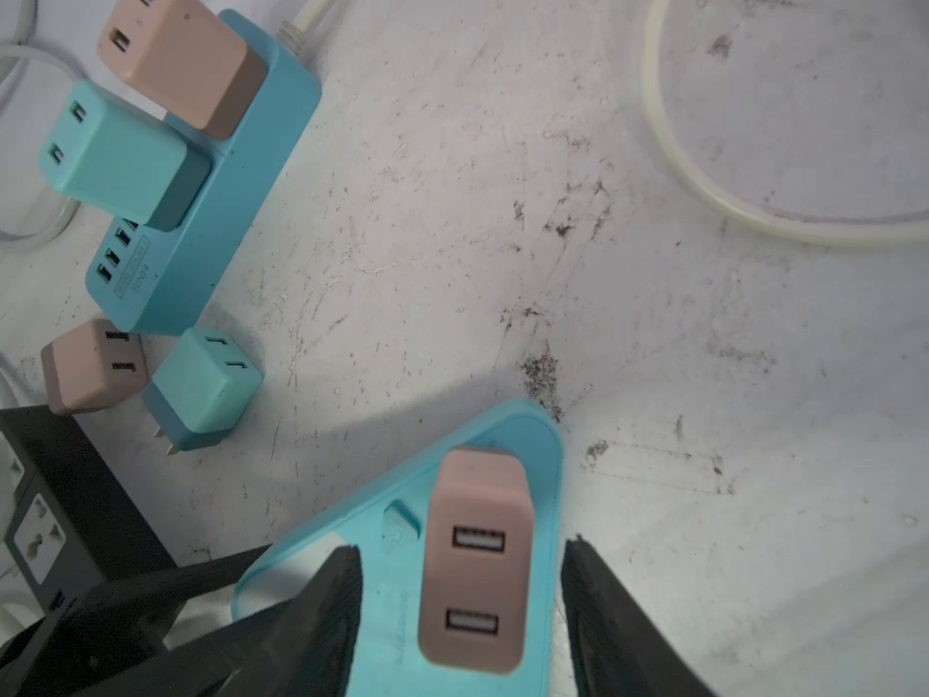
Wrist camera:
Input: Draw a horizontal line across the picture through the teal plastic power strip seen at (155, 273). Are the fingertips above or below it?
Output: below
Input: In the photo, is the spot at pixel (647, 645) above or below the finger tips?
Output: below
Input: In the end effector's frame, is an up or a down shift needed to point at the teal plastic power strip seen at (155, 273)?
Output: up
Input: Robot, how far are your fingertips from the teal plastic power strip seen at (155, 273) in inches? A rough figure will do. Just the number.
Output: 8
